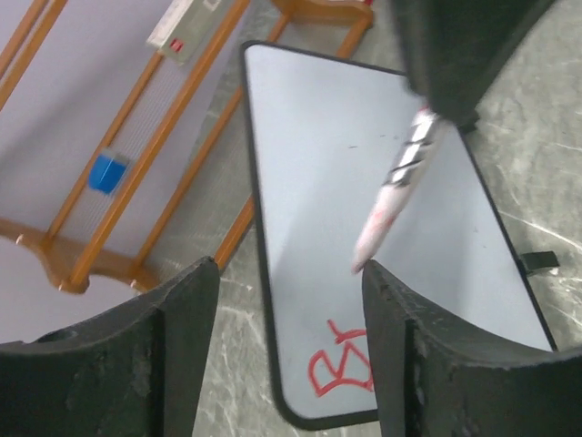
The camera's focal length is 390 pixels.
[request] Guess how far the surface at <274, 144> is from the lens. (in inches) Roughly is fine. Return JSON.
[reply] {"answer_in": 11}
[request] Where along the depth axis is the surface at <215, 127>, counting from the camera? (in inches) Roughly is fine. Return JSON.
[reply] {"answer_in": 26}
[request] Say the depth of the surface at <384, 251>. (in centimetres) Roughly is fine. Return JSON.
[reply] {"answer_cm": 26}
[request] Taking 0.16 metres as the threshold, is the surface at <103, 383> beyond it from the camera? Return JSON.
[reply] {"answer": false}
